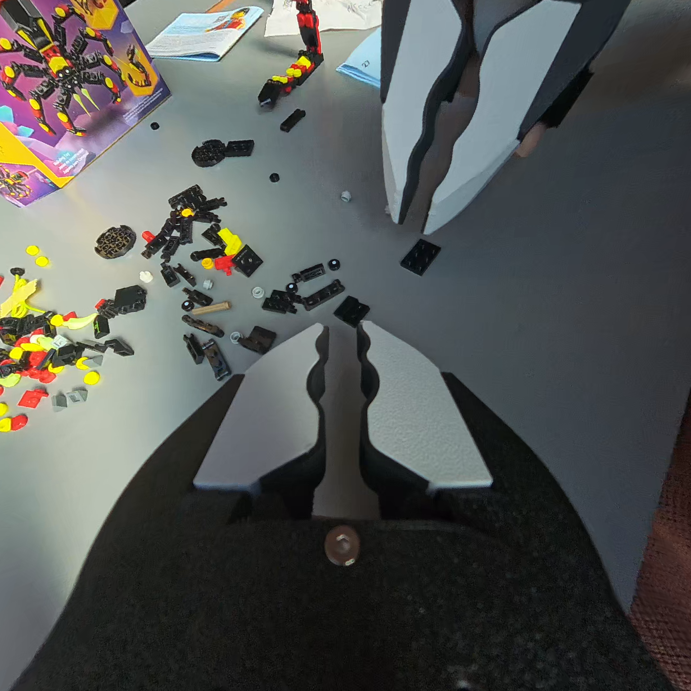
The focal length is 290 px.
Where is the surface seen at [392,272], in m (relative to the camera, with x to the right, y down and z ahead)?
(0.031, -0.048, 0.192)

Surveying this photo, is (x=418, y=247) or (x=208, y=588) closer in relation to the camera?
(x=208, y=588)

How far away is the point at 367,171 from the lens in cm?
23.2

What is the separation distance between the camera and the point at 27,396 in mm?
181

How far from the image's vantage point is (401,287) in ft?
0.611

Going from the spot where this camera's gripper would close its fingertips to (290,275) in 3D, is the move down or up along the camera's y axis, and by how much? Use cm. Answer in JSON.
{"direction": "up", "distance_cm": 3.9}

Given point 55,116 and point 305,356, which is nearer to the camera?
point 305,356

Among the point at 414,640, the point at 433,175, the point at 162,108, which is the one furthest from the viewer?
the point at 162,108

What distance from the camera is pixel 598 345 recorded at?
0.156m

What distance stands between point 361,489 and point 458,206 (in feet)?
0.502

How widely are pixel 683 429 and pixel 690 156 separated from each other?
0.631ft

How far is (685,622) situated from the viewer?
4.28 inches

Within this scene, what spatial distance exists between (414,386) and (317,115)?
0.965 feet

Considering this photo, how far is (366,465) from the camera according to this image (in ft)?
0.246

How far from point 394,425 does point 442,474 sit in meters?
0.016

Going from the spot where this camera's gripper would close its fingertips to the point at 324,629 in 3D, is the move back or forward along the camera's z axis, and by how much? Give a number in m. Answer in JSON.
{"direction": "back", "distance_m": 0.103}

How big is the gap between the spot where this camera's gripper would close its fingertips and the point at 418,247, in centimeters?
9.0

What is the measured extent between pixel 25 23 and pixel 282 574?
0.403 meters

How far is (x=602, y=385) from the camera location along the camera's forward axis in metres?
0.148

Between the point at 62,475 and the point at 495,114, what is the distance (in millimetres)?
289

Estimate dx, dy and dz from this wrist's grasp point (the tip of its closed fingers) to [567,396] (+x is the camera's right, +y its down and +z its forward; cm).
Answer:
(11.4, 3.6, 0.5)

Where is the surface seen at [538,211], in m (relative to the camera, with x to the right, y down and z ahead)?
(0.130, -0.091, 0.196)

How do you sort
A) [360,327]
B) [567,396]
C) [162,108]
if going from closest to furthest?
[360,327] < [567,396] < [162,108]

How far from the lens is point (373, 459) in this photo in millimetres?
70

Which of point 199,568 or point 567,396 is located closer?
point 199,568

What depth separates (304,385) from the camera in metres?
0.088

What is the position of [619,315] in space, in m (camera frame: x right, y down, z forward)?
(0.152, -0.017, 0.161)
